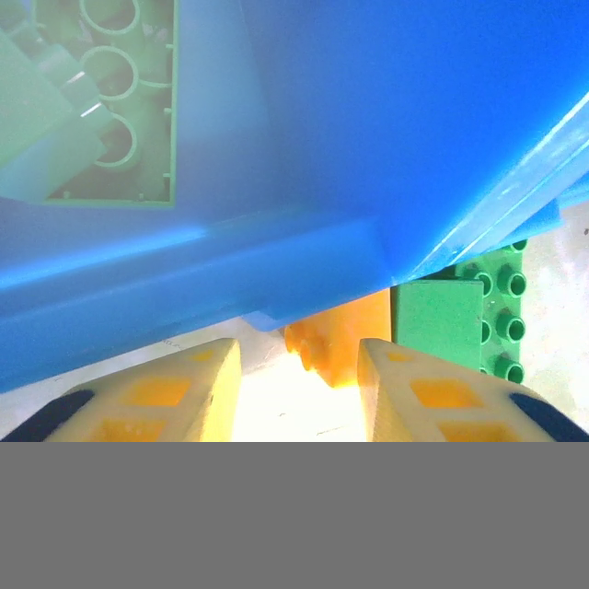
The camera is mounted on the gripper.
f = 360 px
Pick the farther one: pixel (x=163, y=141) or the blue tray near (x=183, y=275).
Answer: pixel (x=163, y=141)
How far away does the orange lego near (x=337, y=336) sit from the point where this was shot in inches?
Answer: around 3.8 inches
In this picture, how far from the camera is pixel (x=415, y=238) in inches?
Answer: around 2.6 inches
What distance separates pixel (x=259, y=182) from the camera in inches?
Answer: around 4.6 inches
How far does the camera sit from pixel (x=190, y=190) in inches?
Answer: around 4.4 inches
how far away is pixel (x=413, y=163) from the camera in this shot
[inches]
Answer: around 2.4 inches
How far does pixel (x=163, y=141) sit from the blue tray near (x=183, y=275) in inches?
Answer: around 1.8 inches
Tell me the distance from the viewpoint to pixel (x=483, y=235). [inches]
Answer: around 2.7 inches
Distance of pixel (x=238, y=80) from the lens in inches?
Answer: around 4.6 inches
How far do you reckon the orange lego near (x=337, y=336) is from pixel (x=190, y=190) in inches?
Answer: around 2.4 inches
